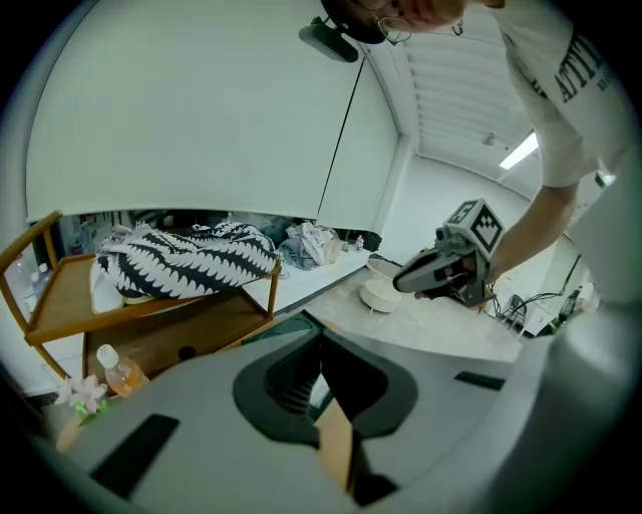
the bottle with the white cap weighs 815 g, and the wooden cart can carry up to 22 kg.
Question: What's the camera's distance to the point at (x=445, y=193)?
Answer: 9.5 ft

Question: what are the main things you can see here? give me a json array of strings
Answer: ["person", "handheld device with marker cube", "wooden cart", "patterned cloth", "bottle", "flower", "ceiling light", "cables"]

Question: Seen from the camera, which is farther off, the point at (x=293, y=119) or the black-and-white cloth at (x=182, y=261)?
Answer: the point at (x=293, y=119)

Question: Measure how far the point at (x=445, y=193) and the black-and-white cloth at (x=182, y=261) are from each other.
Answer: 14.7 ft

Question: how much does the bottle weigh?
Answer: the bottle weighs 815 g.

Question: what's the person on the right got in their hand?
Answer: they're holding a grey handheld device with a cube of black-and-white square markers on it.

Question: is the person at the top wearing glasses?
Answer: yes, they have glasses on.

